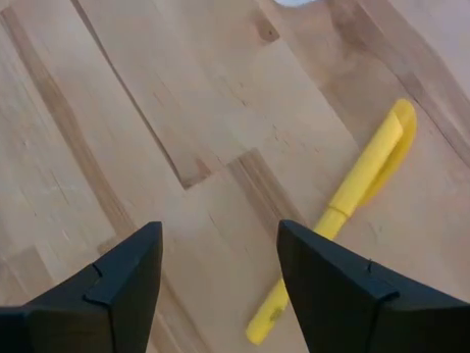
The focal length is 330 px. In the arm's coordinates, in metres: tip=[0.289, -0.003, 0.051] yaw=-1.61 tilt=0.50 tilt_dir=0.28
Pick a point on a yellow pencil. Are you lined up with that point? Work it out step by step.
Yellow pencil: at (351, 194)
Where the gripper would land: (238, 234)
Offset right in the picture ≈ 0.054 m
Offset up in the picture ≈ 0.019 m
Picture right, in the arm's axes = (cos(yaw), sin(yaw)) = (cos(-1.61), sin(-1.61)) = (-0.039, -0.999)
Picture up, in the arm's axes = (-sin(yaw), cos(yaw)) = (0.999, -0.039)
Move = offset right · picture right + offset up · picture up = 0.054 · (-0.039, -0.999) + 0.019 · (0.999, -0.039) = (0.017, -0.055) m
Goal = tip + move = (0.289, -0.003) + (0.017, -0.055) = (0.306, -0.058) m
Distance to move = √(0.017² + (-0.055)²) = 0.058 m
Lined up (within 0.02 m)? 0.058 ≥ 0.02, so no
